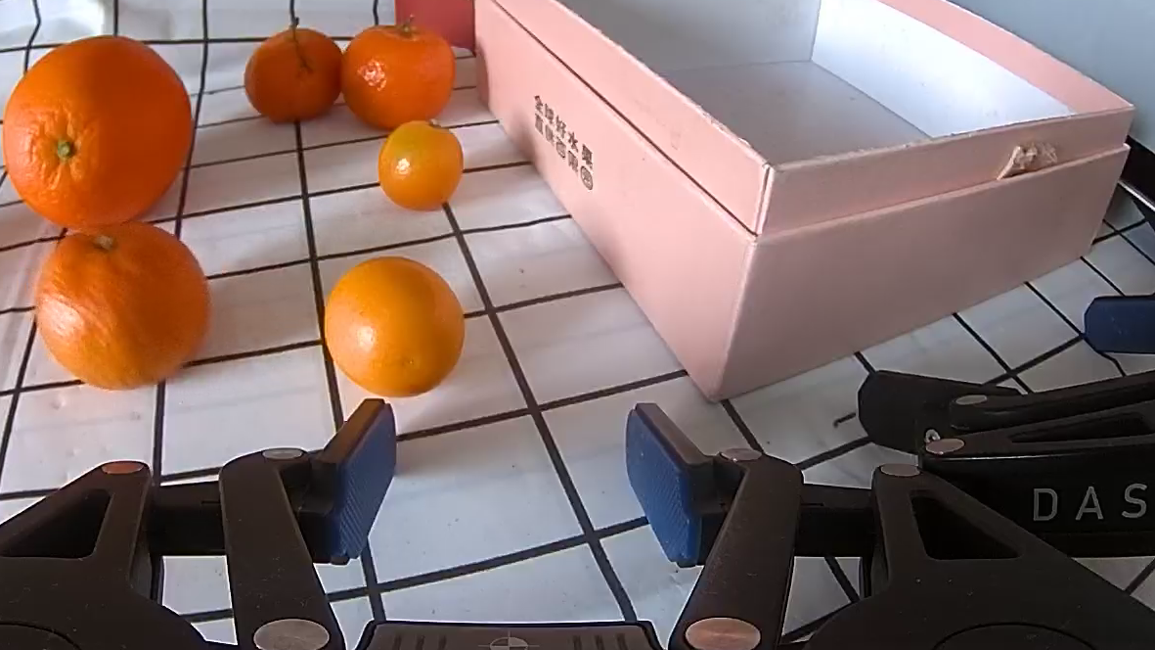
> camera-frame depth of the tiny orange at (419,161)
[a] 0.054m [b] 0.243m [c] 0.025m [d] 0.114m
b
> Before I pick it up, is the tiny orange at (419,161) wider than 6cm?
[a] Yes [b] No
b
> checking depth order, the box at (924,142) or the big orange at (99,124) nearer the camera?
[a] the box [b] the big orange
a
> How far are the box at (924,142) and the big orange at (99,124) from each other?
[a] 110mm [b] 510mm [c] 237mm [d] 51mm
c
